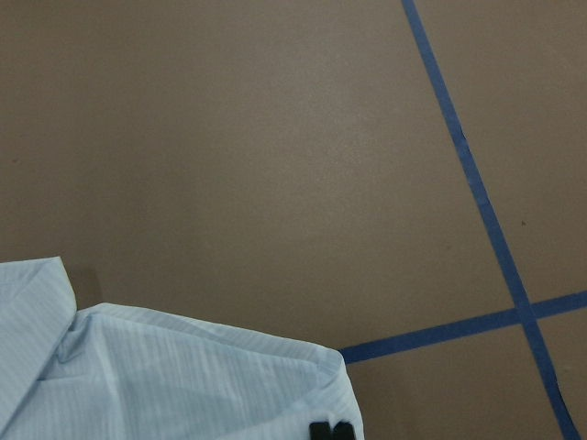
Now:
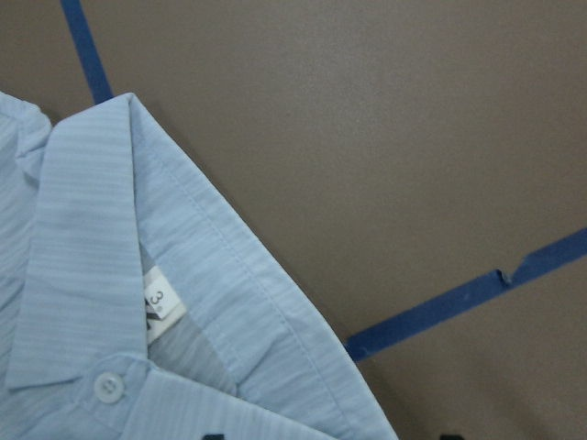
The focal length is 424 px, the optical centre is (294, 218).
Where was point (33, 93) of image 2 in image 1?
out of view
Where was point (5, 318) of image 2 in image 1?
out of view
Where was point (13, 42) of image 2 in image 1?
out of view
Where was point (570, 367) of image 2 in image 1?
out of view
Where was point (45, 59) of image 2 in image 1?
out of view
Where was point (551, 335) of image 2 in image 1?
out of view
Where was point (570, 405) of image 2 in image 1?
out of view
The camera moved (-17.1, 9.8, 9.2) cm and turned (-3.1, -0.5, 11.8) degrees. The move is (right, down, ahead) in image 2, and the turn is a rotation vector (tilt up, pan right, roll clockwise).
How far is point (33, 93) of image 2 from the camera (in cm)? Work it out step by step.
In image 1: out of view, so can't triangulate
Estimated depth ≈ 21.8 cm
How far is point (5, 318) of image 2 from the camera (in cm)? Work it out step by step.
In image 1: out of view, so can't triangulate
Estimated depth ≈ 18.1 cm
